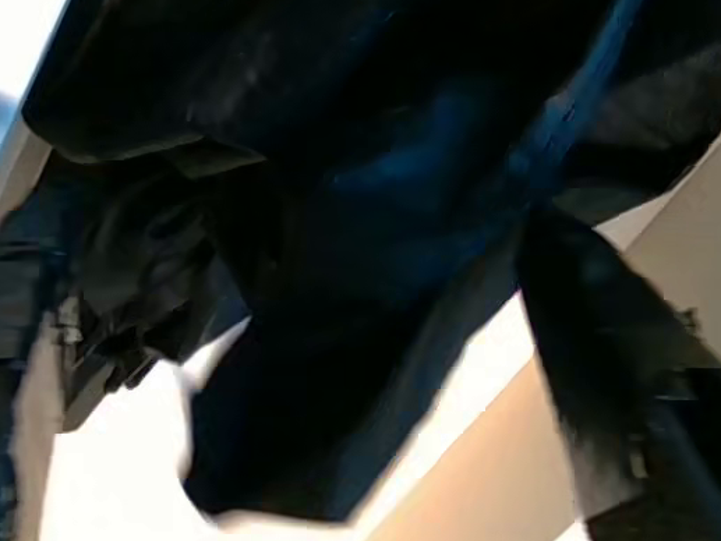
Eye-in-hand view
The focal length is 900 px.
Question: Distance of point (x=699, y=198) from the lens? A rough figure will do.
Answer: Point (x=699, y=198) sits about 27 cm away.

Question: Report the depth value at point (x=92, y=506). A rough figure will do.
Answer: Estimated at 29 cm.

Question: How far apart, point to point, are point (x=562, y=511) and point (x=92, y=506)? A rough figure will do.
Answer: It comes to 15 cm.

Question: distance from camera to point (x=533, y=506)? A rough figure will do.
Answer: It's 28 cm away.

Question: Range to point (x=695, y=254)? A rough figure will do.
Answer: Roughly 27 cm from the viewpoint.

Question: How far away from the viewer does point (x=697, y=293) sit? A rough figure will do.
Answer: Roughly 26 cm.

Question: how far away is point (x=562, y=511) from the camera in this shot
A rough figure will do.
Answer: It's roughly 27 cm from the lens.

